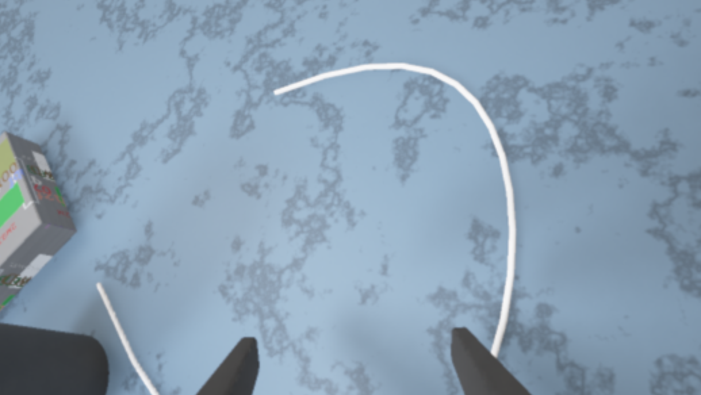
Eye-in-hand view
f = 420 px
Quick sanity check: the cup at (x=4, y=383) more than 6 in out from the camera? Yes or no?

yes

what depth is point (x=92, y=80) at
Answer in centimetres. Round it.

Somewhere near 37 cm.

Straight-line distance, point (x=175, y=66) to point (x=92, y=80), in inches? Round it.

Approximately 4 in.

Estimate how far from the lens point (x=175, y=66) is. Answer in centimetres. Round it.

It's roughly 34 cm from the lens.

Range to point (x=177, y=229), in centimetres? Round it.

Looks like 28 cm.

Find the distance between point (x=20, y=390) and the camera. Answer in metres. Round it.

It's 0.21 m away.

